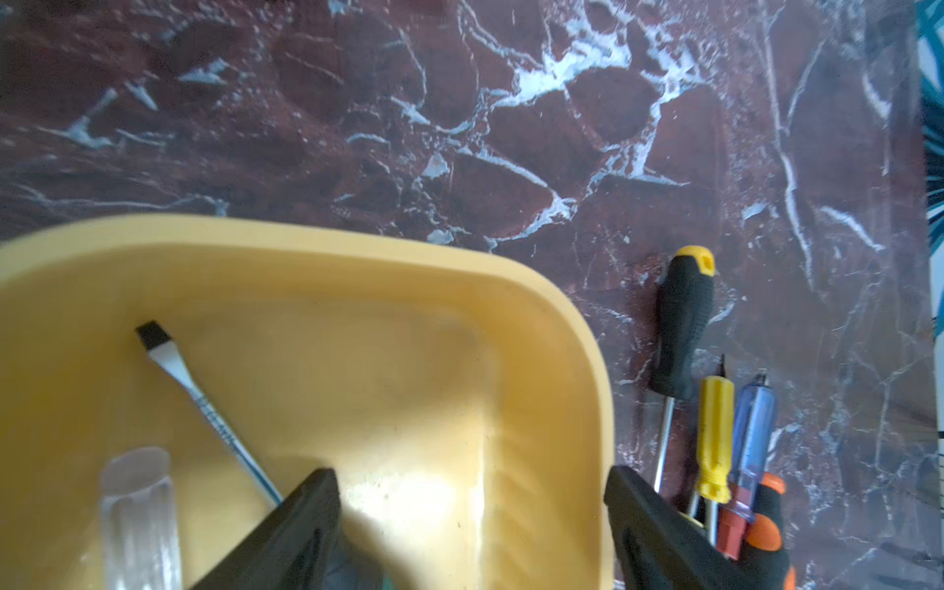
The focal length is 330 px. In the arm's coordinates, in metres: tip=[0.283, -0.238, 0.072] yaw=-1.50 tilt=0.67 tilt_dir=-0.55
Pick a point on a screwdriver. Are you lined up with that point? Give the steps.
Screwdriver: at (686, 291)
Spot straight below the gripper: (418, 424)
Offset right in the image ≈ 0.157 m
Offset up in the image ≈ 0.057 m
Image right, in the arm's axes = (cos(yaw), sin(yaw)) = (cos(-1.50), sin(-1.50)) = (0.071, -0.997)
Image up, in the arm's axes = (-sin(yaw), cos(yaw)) = (0.997, 0.071)
Move = offset right × image right + offset up × image up = 0.157 × (0.071, -0.997) + 0.057 × (0.997, 0.071) = (0.068, -0.152) m
Goal = tip + move = (0.283, -0.238) + (0.068, -0.152) = (0.351, -0.390) m
Length of the move = √(0.068² + (-0.152)²) = 0.167 m
Lined up (within 0.02 m)? 0.167 ≥ 0.02, so no
